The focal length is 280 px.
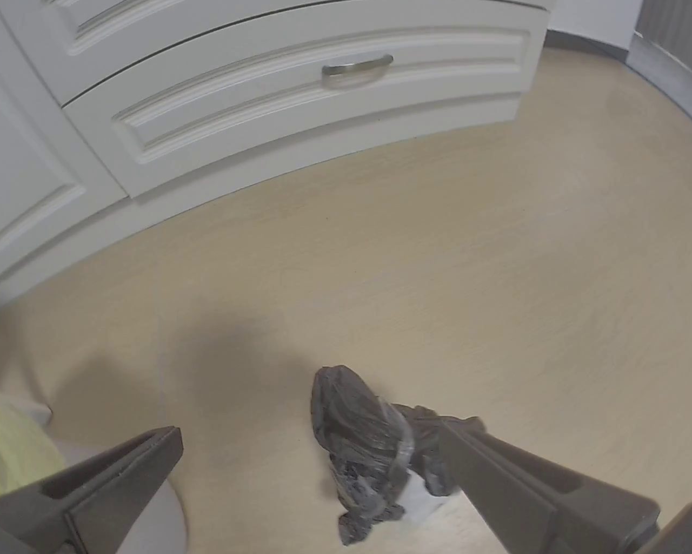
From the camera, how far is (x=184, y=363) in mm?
319

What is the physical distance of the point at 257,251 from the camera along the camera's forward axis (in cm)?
40.3

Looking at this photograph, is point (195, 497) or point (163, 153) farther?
point (163, 153)

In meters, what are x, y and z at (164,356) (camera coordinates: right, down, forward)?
(-0.246, 0.108, 0.324)

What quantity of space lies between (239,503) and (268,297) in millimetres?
256

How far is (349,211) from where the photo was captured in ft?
1.420

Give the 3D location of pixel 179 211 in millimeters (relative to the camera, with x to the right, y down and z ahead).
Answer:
(-298, -123, 447)

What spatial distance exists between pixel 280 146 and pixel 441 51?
30.6 cm

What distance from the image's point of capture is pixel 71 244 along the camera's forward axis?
14.81 inches

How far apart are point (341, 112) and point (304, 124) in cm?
6.3

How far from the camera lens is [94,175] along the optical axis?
307mm

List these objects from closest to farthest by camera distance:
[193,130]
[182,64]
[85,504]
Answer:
[85,504]
[182,64]
[193,130]

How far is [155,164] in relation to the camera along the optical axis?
0.346m

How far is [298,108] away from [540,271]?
1.385 ft

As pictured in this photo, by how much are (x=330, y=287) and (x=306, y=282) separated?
3.3cm

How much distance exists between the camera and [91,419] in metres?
0.270

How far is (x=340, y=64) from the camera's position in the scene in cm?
34.3

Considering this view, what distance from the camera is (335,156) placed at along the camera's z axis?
493 mm

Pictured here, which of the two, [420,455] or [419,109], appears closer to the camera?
[420,455]

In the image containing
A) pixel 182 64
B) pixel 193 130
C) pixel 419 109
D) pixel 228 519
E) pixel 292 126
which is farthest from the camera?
pixel 419 109

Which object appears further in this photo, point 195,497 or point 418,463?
point 195,497

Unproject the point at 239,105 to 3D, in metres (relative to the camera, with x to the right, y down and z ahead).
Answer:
(-0.142, -0.243, 0.340)

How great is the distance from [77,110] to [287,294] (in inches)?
15.03
